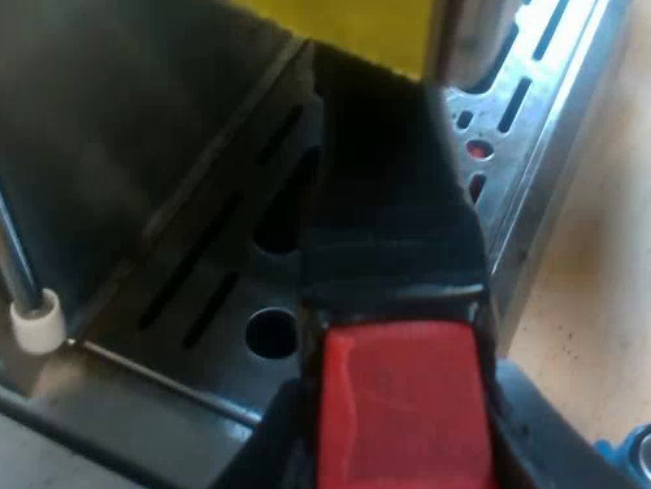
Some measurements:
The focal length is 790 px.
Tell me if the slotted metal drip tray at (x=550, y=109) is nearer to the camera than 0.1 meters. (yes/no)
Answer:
No
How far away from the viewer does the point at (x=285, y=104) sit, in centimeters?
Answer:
31.9 centimeters
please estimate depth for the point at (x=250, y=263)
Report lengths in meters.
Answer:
0.273 meters
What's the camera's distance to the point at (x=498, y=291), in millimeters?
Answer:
275 millimeters
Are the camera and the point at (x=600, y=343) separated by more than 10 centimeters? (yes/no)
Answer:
Yes
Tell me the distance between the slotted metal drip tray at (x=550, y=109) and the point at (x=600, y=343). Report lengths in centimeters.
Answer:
10.0 centimeters
